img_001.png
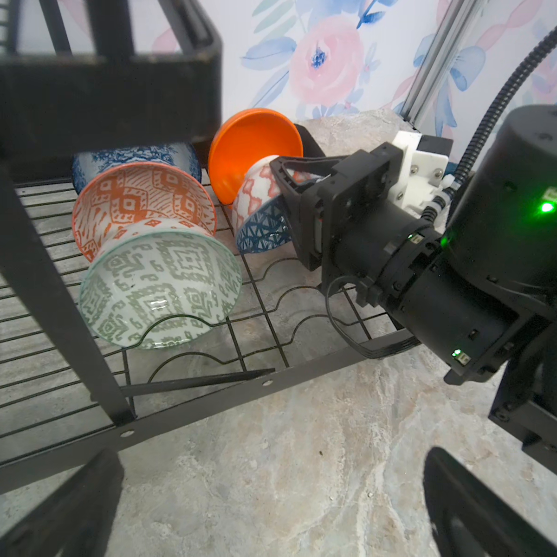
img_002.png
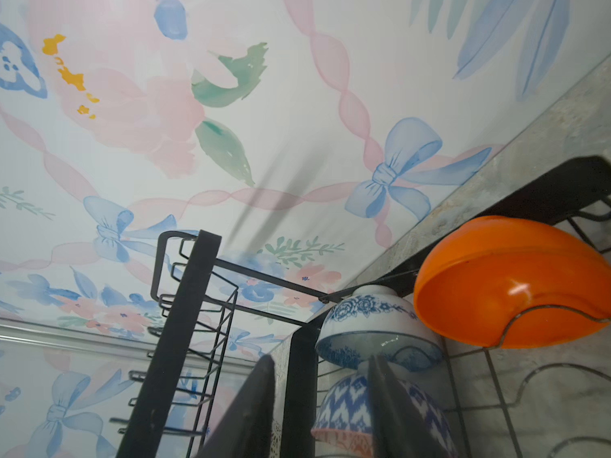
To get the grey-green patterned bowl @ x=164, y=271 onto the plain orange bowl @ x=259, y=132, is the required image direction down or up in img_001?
up

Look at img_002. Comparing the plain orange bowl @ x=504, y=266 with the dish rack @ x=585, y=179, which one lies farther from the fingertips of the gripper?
dish rack

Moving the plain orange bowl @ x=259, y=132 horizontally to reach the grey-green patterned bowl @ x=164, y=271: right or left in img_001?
left

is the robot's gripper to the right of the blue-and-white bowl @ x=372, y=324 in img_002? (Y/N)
N

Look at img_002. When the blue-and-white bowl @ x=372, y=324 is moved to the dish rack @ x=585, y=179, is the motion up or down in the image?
up

